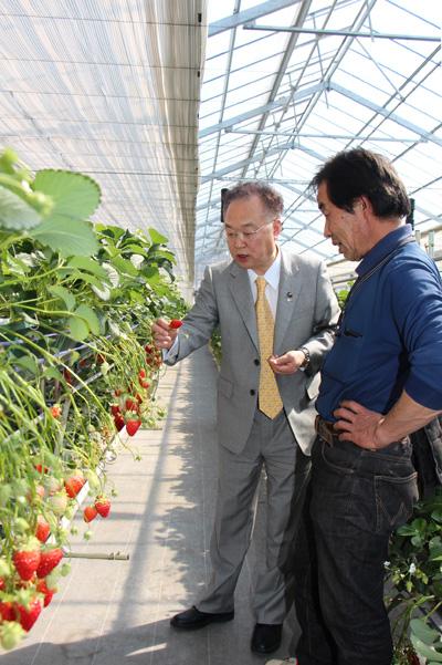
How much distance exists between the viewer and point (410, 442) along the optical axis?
181 centimetres

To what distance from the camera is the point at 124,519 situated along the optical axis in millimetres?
3812

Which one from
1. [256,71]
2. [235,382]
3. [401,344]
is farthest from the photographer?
[256,71]

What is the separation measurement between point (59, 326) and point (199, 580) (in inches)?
72.4

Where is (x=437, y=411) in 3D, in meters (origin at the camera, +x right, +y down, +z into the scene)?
(0.47, 0.17, 1.53)

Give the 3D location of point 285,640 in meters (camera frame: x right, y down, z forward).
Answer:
(0.24, 1.12, 2.55)

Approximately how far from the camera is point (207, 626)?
2619mm

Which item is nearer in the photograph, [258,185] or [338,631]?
[338,631]

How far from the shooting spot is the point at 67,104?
3.32 meters

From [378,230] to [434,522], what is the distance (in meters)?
0.88

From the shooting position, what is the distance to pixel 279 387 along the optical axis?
2.40 metres

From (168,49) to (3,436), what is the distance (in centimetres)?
210

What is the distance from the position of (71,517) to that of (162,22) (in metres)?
1.94

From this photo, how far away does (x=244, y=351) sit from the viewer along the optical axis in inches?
96.7

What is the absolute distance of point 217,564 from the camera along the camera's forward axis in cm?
256

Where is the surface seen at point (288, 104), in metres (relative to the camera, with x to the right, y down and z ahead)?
(1.24, -4.14, 12.67)

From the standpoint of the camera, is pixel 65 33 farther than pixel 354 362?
Yes

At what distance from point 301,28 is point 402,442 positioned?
7.78 meters

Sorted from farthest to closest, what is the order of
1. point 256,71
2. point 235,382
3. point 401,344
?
1. point 256,71
2. point 235,382
3. point 401,344

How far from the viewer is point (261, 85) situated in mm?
11594

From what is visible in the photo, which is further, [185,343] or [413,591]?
[185,343]

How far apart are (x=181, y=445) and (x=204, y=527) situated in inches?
75.9

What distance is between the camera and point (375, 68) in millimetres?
11250
